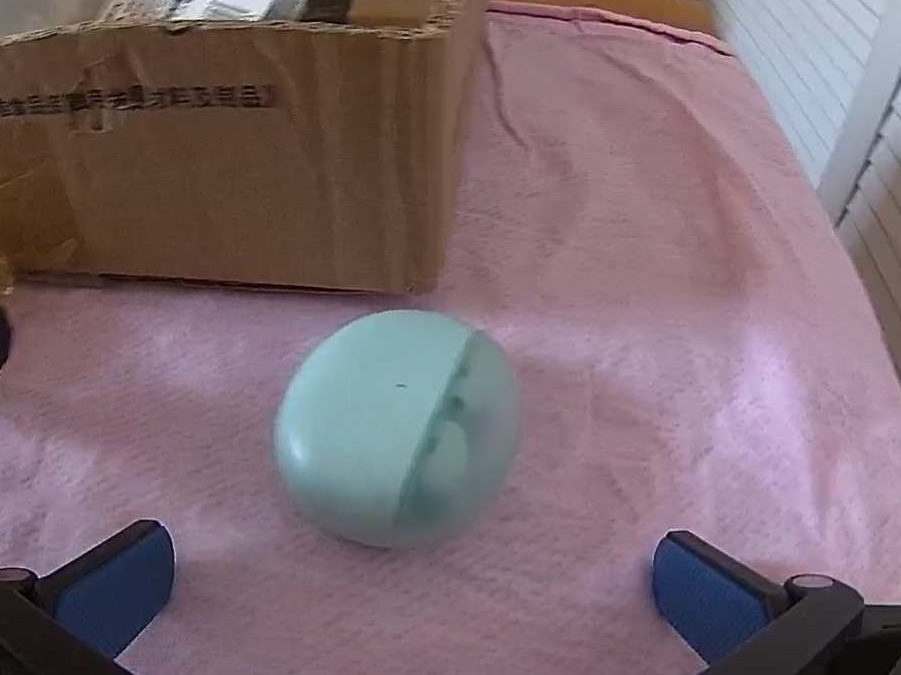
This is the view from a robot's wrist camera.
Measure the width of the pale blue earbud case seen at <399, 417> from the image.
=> ~2.0in
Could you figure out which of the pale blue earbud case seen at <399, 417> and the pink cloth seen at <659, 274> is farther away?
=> the pink cloth
